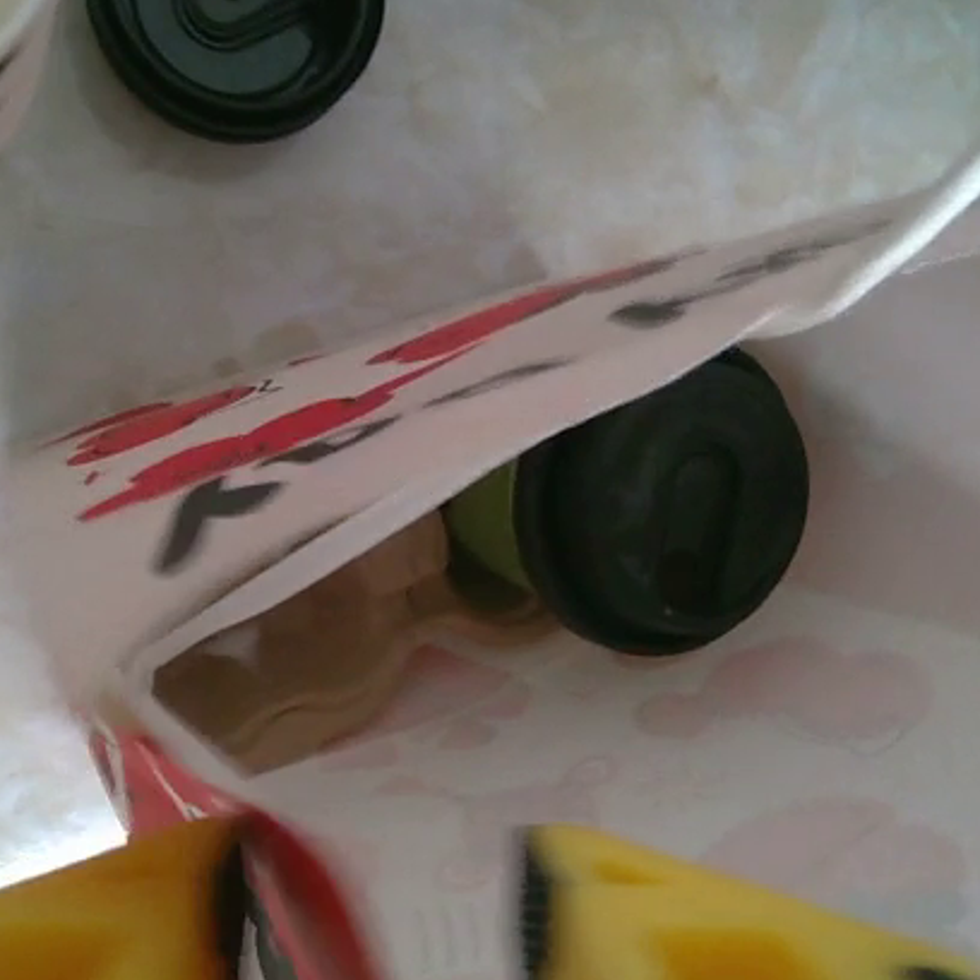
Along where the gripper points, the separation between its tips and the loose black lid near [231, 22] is 26 centimetres.
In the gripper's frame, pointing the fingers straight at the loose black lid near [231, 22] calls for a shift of 5 centimetres left and 8 centimetres up.
